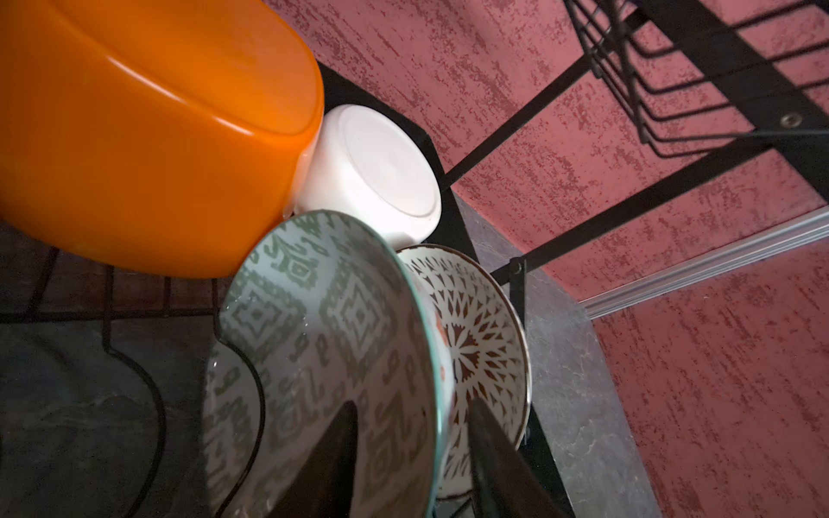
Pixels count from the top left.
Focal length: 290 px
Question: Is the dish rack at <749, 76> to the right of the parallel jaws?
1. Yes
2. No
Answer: 1

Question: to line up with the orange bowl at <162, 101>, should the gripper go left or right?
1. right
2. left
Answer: 2

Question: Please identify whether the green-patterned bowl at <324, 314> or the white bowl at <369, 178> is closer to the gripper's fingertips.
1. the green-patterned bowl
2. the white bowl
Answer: 1

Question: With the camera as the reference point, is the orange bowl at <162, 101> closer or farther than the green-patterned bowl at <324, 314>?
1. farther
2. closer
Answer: 2

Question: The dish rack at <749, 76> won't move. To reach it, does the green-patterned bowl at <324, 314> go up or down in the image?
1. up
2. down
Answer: 1

